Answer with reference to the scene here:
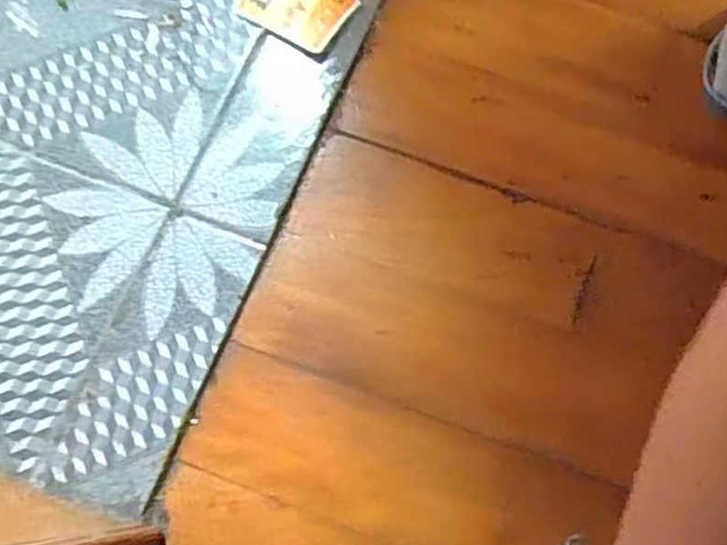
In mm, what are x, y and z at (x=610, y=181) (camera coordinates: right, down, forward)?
(195, -71, 555)

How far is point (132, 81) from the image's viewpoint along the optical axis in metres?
0.61

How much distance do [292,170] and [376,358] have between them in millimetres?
161

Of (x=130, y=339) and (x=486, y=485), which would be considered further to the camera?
(x=130, y=339)

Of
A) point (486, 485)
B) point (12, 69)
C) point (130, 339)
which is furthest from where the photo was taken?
point (12, 69)

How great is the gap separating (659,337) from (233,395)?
30.7 centimetres

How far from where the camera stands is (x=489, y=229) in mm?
554

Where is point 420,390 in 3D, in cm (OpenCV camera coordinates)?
(4.3, 8.5, 52.2)

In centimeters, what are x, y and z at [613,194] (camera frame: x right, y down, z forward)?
(19.6, -6.0, 55.1)

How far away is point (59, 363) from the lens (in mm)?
550

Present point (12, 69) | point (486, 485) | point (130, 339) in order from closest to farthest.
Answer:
point (486, 485), point (130, 339), point (12, 69)

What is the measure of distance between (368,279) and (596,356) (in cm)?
17.7

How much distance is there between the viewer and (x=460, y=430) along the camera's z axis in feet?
1.67

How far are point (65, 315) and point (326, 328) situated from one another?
0.19 m

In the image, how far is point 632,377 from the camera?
49.5 centimetres

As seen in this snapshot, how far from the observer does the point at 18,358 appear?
0.56 m

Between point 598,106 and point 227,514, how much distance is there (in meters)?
0.42

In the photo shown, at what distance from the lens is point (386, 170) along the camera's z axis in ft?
1.89

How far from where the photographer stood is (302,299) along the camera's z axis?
0.55m

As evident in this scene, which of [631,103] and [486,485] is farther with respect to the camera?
[631,103]

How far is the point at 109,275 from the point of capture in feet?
1.86

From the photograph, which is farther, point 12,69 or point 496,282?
point 12,69

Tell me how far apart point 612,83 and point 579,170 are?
0.08m
